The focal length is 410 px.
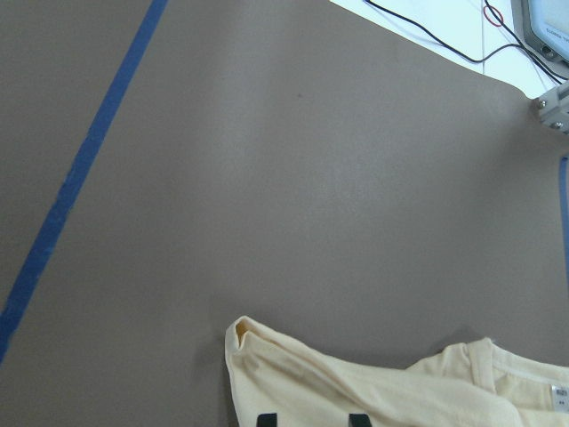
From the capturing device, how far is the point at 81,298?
22.1 centimetres

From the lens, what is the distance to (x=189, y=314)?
23.8 centimetres

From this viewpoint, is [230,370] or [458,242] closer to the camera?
[230,370]

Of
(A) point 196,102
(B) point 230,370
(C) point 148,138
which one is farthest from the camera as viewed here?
(A) point 196,102

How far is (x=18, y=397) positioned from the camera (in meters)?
0.196

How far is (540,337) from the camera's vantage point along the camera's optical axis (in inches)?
12.86

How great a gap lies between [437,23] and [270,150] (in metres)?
0.443

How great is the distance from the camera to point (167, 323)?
9.14 inches

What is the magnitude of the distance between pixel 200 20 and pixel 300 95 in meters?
0.095

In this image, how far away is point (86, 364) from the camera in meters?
0.211

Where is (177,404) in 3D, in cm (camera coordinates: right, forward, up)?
(-5.7, 22.0, -10.0)

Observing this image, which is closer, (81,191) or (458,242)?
(81,191)

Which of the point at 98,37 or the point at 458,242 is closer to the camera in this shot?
the point at 98,37

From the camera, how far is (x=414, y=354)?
0.926ft

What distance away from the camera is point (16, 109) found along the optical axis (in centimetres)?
24.2

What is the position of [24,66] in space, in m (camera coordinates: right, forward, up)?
(-0.160, 0.252, 0.092)

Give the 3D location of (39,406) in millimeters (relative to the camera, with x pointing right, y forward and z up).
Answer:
(-118, 198, -92)

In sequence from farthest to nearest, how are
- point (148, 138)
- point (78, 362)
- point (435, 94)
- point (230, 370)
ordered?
point (435, 94) → point (148, 138) → point (230, 370) → point (78, 362)

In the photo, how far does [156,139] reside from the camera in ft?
0.878

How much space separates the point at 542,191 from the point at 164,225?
34.8 cm

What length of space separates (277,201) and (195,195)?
56mm

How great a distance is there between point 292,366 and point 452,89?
30.1cm

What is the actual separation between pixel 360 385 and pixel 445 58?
32.1 cm
